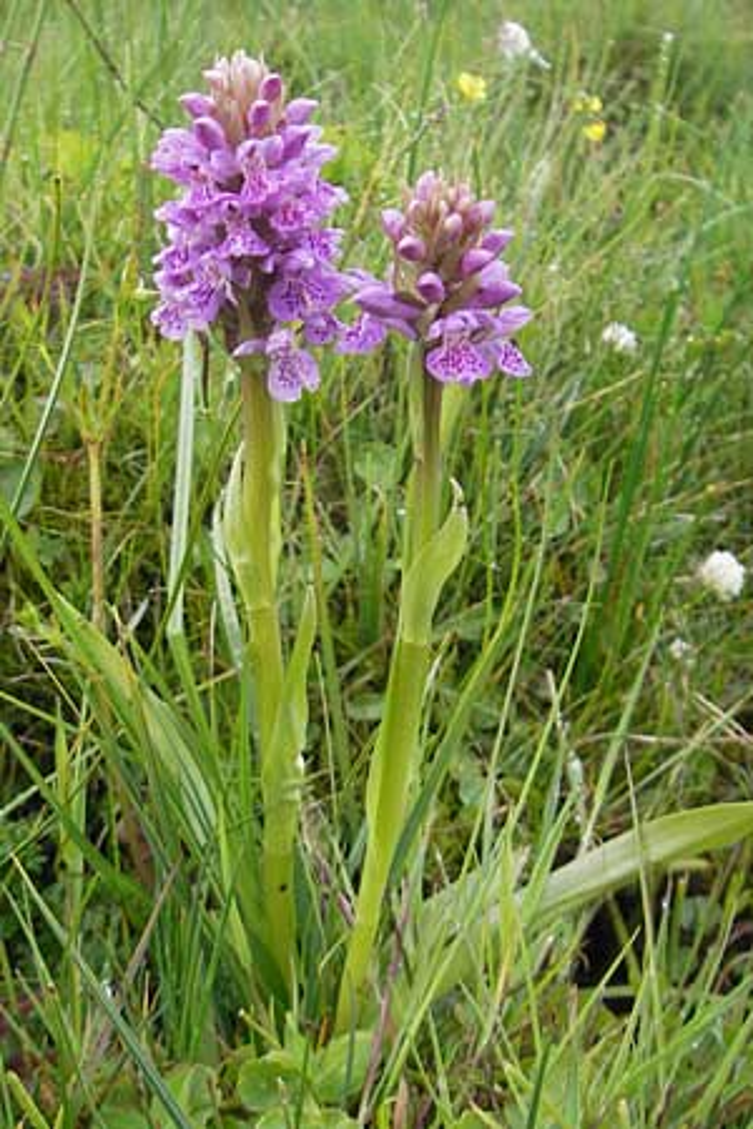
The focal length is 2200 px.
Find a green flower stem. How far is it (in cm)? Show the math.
Position in the image: (397, 723)
Endpoints: (347, 1029), (422, 367)
Apparent span = √((422 − 347)² + (1029 − 367)²) = 666 px
Real span ≈ 14.5 cm
Depth = focal length × real span ÷ apparent span = 2200 × 14.5 ÷ 666 = 47.9 cm
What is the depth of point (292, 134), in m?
0.44
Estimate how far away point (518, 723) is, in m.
0.62
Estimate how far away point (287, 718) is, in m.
0.48
